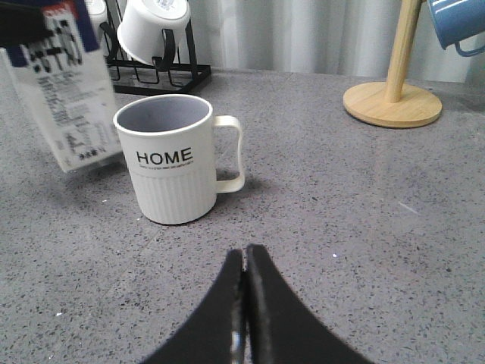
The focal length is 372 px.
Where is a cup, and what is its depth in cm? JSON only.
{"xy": [170, 162], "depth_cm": 30.1}
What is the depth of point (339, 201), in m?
0.36
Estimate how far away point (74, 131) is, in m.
0.36
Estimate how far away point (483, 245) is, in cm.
30.1
